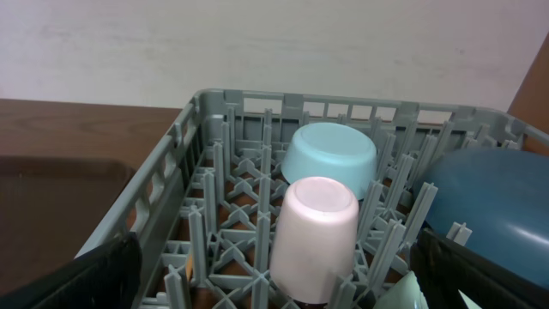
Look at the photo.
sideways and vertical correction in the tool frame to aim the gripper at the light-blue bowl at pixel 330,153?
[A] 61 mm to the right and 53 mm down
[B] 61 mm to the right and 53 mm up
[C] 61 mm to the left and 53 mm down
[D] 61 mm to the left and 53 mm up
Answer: A
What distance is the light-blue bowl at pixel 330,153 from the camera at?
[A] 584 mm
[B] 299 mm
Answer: B
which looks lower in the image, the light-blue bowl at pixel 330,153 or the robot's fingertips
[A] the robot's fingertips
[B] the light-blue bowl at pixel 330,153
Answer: A
